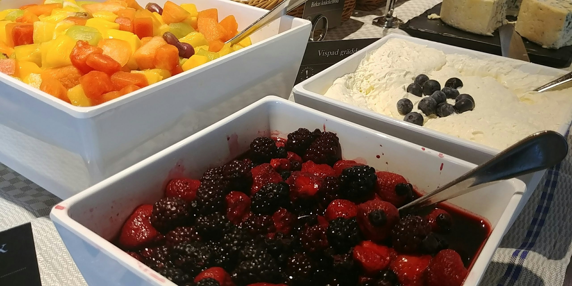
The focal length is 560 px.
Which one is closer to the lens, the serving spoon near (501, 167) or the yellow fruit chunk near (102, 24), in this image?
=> serving spoon
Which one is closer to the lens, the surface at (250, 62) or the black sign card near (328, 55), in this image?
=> surface at (250, 62)
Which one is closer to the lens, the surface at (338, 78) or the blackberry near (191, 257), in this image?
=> blackberry near (191, 257)
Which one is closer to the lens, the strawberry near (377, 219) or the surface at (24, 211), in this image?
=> strawberry near (377, 219)
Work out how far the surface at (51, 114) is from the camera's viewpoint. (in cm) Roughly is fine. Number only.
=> 37
